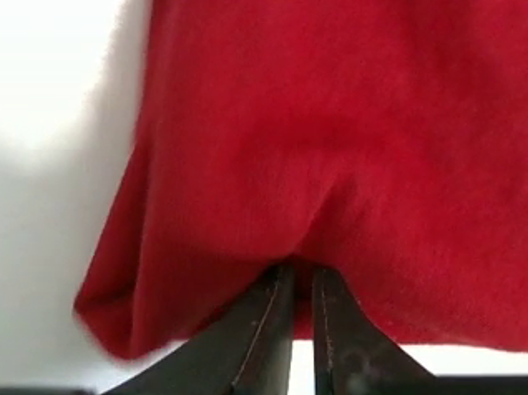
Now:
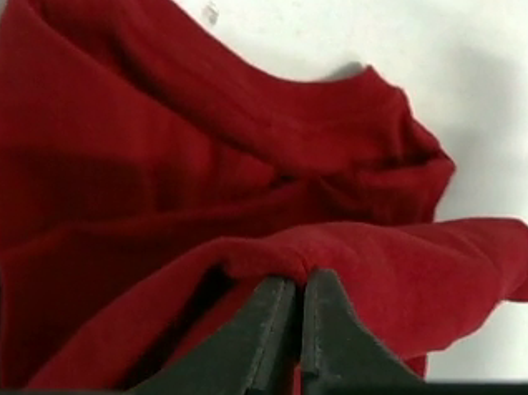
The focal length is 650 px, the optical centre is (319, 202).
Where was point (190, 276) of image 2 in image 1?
moved
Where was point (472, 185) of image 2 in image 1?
out of view
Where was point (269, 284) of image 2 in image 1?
on the gripper
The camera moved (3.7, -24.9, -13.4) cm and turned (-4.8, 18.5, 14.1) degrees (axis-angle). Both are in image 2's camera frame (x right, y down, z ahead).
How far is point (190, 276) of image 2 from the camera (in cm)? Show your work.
Match in image 1: it moved, so can't triangulate
Depth ≈ 15.3 cm
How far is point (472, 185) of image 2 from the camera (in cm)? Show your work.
Match in image 1: out of view, so can't triangulate
Depth ≈ 43.1 cm
